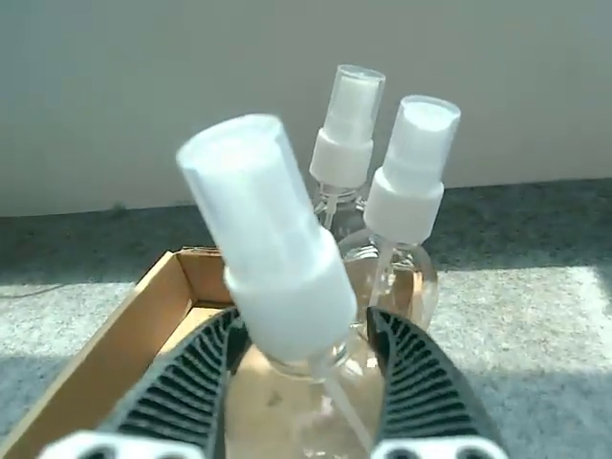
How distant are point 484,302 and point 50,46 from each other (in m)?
0.36

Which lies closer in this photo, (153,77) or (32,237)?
(153,77)

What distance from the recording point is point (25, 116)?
0.36 meters

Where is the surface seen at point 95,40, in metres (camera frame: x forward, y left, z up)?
(0.321, 0.165, 0.141)

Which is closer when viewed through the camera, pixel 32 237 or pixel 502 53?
pixel 502 53

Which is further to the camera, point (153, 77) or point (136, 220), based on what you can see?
point (136, 220)

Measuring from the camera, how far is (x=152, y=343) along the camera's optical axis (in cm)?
24.3

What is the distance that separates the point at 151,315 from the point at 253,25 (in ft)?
0.67

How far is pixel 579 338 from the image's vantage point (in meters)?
0.22

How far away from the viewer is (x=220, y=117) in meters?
0.34

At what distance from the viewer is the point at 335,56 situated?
1.011 ft

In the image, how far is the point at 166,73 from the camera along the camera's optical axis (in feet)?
1.08

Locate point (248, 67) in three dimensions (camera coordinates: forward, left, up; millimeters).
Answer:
(320, 51, 121)

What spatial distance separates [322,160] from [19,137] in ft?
1.12

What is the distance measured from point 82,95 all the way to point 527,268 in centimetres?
35.4

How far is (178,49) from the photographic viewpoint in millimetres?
318

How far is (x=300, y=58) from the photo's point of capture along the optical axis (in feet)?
1.02

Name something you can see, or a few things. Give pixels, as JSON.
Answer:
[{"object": "capped bottle", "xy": [277, 268]}]
